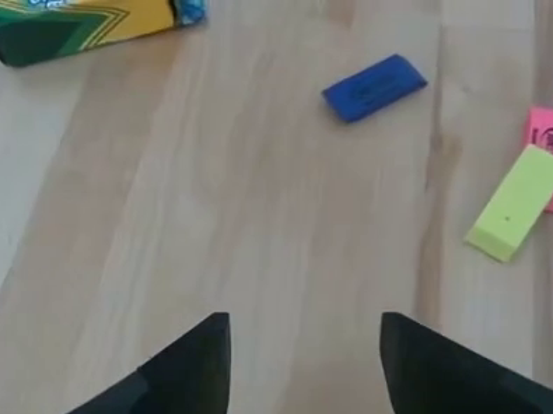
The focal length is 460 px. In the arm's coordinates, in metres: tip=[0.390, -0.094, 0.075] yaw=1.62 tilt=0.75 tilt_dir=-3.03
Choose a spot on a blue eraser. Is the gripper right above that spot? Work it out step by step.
Blue eraser: pixel (370, 90)
Going straight down, the gripper lands at: (304, 377)
Gap right in the picture ~ 0.036 m
Gap up in the picture ~ 0.131 m
Picture right, in the arm's axes = (cos(yaw), sin(yaw)) = (cos(1.62), sin(1.62)) = (-0.049, 0.999)
Picture up, in the arm's axes = (-sin(yaw), cos(yaw)) = (-0.999, -0.049)
Move = gap right * picture right + gap up * picture up = 0.036 * (-0.049, 0.999) + 0.131 * (-0.999, -0.049) = (-0.133, 0.030) m
Goal = tip + move = (0.390, -0.094) + (-0.133, 0.030) = (0.257, -0.064) m
Distance to move = sqrt((-0.133)**2 + 0.030**2) = 0.136 m
Lined up (within 0.02 m)? 0.136 >= 0.02, so no
